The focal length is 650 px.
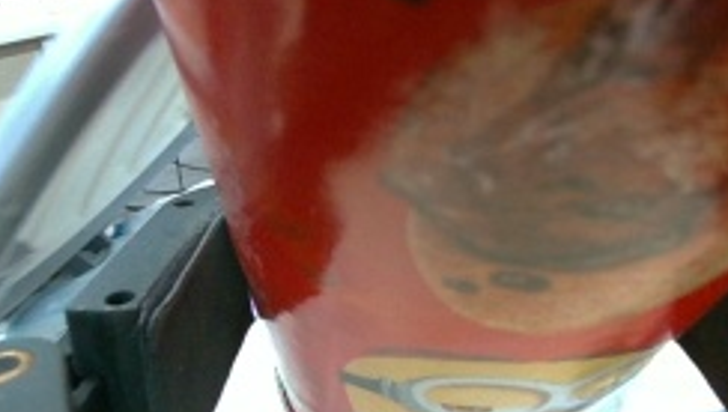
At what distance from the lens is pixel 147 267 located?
0.253 feet

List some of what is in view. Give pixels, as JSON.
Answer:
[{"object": "red can", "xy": [547, 144]}]

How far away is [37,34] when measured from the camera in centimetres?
145.4

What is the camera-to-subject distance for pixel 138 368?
2.78 inches

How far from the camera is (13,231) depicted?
14.1cm

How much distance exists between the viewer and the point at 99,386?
0.071 metres

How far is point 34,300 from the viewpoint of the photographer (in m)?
0.222

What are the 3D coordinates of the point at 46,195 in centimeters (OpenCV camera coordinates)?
(-6.8, -0.2, 14.2)

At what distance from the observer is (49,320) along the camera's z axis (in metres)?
0.222

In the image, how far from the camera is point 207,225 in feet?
0.285

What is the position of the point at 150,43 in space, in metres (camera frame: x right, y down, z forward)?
(-0.041, -0.031, 0.125)
